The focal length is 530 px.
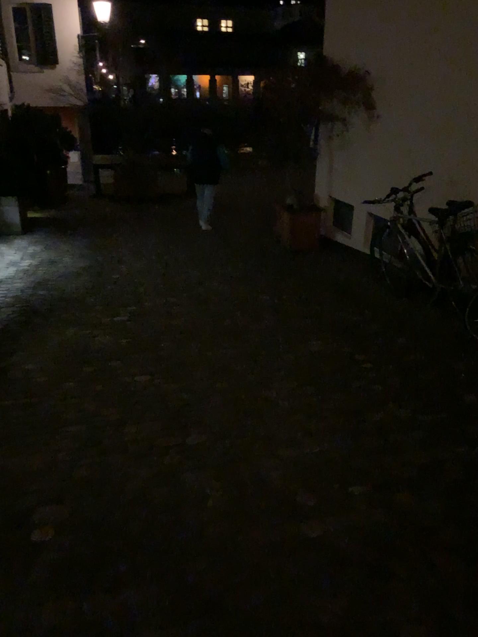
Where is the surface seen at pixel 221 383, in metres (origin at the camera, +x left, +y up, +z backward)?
(0.10, -0.43, -3.17)

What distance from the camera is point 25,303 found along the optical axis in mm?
4648

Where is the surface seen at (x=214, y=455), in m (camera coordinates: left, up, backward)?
(0.11, -0.66, -2.43)

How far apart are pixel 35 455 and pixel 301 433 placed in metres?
1.26

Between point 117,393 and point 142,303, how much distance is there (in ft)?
5.90

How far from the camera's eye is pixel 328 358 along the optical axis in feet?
11.8

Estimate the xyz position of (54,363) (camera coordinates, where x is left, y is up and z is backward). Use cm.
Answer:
(119, -34, -342)

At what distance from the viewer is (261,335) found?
3996 millimetres

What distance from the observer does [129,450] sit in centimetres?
245

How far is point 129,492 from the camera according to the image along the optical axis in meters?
2.15

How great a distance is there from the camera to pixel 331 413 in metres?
2.85

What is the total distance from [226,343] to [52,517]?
2000mm

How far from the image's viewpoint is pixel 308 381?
3.24 metres

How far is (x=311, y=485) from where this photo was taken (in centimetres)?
223

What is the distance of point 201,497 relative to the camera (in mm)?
2135
